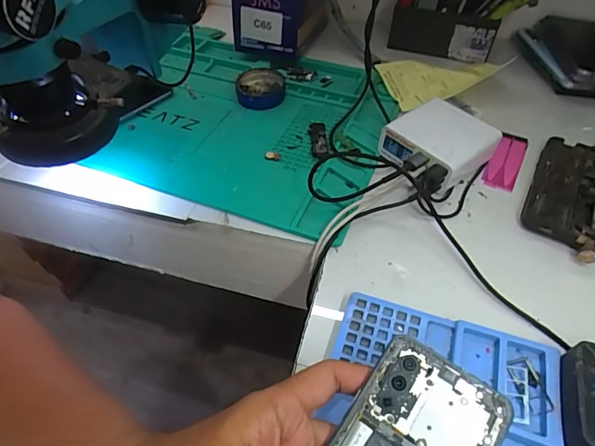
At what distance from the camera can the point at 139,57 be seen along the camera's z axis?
39.3 centimetres

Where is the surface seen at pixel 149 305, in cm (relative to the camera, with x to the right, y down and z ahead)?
(-42.2, 23.4, 119.1)

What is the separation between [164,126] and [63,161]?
193 mm

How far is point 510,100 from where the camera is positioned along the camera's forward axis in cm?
56.9

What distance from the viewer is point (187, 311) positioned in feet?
3.83

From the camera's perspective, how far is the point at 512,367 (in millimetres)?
306

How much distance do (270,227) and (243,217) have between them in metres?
0.03

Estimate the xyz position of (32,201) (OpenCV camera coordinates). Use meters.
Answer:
(-0.299, -0.024, 0.469)

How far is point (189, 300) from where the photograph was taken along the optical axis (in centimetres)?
117.4

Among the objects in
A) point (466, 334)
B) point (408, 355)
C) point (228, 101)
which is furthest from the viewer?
point (228, 101)

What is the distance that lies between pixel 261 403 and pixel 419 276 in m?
0.20

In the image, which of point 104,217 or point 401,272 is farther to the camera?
point 104,217

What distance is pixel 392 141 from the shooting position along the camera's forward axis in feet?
1.48

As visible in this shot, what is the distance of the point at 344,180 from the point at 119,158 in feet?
0.82

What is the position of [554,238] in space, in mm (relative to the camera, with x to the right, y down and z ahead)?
(233, 15, 398)

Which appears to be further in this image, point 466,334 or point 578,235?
point 578,235

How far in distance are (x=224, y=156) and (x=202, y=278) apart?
141mm

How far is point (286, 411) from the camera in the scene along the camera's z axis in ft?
0.75

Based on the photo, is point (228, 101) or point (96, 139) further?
point (228, 101)

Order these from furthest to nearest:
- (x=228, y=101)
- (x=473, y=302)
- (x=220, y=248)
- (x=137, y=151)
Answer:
(x=228, y=101) → (x=137, y=151) → (x=220, y=248) → (x=473, y=302)

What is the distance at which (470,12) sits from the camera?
590mm

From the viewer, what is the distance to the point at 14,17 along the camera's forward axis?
0.21 m

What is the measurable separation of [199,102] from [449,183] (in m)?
0.32
